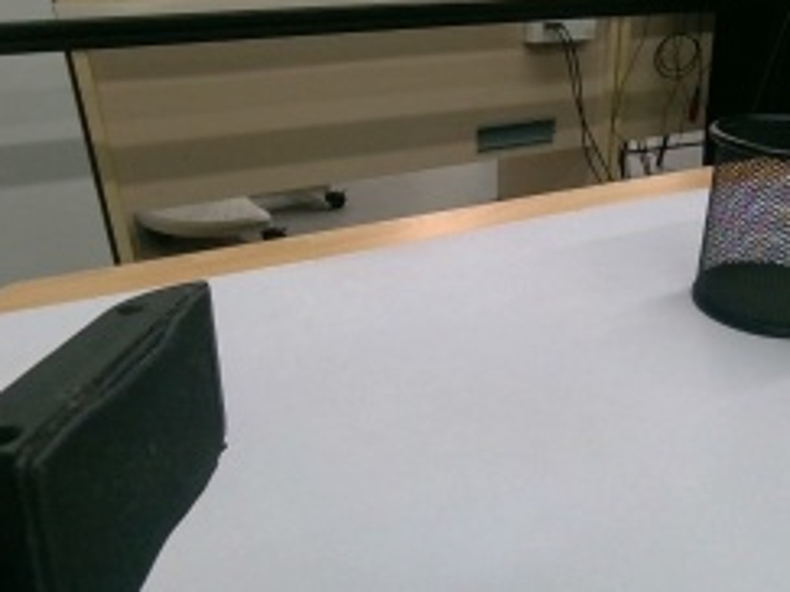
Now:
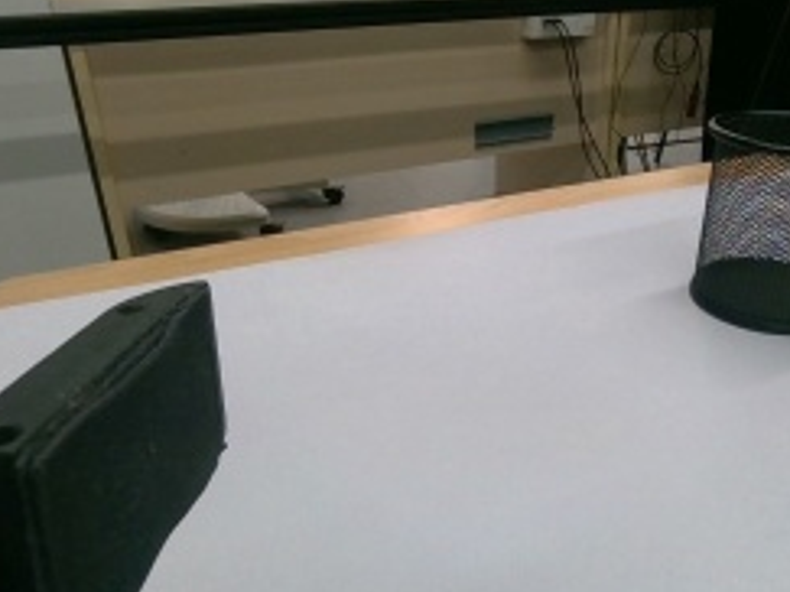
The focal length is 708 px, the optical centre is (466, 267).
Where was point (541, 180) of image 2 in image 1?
[543, 184]
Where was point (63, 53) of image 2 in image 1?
[66, 59]
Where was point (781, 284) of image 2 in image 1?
[783, 287]
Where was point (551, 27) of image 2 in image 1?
[552, 31]
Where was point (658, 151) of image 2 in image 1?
[659, 154]
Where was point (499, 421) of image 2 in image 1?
[501, 424]
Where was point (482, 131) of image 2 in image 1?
[485, 135]
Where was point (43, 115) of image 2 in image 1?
[46, 121]
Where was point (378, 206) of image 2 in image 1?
[381, 210]
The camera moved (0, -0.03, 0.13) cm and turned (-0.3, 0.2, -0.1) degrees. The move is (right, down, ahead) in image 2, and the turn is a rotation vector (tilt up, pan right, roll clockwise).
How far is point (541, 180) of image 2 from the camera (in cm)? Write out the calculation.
In image 1: (543, 184)
Lens distortion: small
With the camera's turn undone = (543, 184) rotated by (0.3, -0.2, 0.1) degrees = (541, 180)
Parallax in x = 541 - 541 = 0 px, too small to triangulate
Depth by eye: about 198.0 cm
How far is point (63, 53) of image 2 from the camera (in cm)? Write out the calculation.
In image 1: (66, 59)
Lens distortion: small
With the camera's turn undone = (66, 59) rotated by (0.3, -0.2, 0.1) degrees = (62, 54)
Parallax in x = 62 - 63 = -1 px, too small to triangulate
Depth by eye: about 121.1 cm
